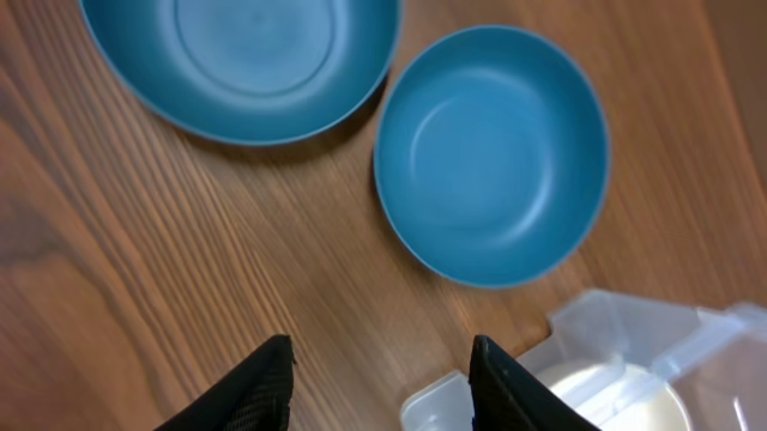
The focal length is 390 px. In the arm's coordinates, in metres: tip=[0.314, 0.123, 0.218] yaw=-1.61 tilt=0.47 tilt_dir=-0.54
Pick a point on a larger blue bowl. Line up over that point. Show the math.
Larger blue bowl: pixel (241, 54)
Going straight down, the gripper lands at: (316, 244)
Error right in the picture ≈ -0.058 m
Error up in the picture ≈ 0.147 m
Picture right, in the arm's axes = (cos(yaw), sin(yaw)) = (cos(-1.61), sin(-1.61)) = (-0.039, -0.999)
Picture up, in the arm's axes = (-sin(yaw), cos(yaw)) = (0.999, -0.039)
Move = error right · picture right + error up · picture up = -0.058 · (-0.039, -0.999) + 0.147 · (0.999, -0.039) = (0.149, 0.052) m
Target = tip + move = (0.314, 0.123) + (0.149, 0.052) = (0.463, 0.175) m
Length of the move = √(0.149² + 0.052²) = 0.158 m
Lined up before moving (within 0.02 m)? 0.158 ≥ 0.02, so no
